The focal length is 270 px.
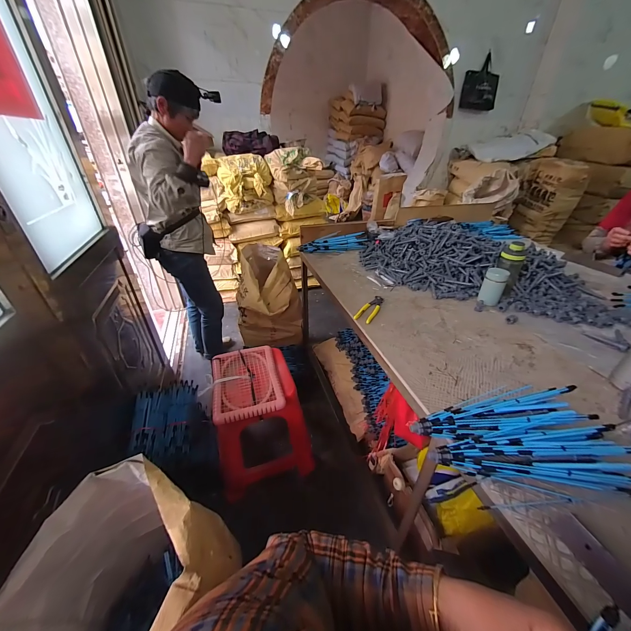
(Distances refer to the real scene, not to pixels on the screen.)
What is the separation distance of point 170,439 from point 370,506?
798 mm

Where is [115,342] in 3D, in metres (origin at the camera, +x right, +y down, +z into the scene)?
(-0.804, 0.109, 1.100)

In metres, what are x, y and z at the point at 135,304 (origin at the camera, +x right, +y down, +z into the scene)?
(-0.890, -0.053, 1.353)

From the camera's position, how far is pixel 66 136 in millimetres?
960

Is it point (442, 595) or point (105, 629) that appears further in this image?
point (105, 629)

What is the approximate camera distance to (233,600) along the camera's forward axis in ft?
0.664

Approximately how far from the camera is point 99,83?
1.473 meters

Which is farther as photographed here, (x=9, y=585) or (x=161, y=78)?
(x=161, y=78)

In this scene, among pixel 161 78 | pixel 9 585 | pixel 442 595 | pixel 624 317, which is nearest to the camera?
pixel 442 595

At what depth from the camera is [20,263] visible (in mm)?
658

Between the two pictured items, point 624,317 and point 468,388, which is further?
point 624,317

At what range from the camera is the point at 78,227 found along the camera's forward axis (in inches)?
38.15

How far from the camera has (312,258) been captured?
125.6cm

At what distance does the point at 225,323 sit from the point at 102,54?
1.617 metres

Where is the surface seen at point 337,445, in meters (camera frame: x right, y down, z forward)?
(0.100, 0.587, 1.235)

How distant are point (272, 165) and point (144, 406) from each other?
5.777ft

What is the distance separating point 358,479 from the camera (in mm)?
1058

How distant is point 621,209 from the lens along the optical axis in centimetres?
125.6

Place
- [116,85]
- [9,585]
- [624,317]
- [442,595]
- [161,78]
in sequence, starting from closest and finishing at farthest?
1. [442,595]
2. [9,585]
3. [624,317]
4. [161,78]
5. [116,85]

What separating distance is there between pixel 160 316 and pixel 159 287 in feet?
1.026

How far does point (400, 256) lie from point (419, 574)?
104.5 centimetres

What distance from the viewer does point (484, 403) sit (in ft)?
1.754

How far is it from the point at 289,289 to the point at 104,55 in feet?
5.134
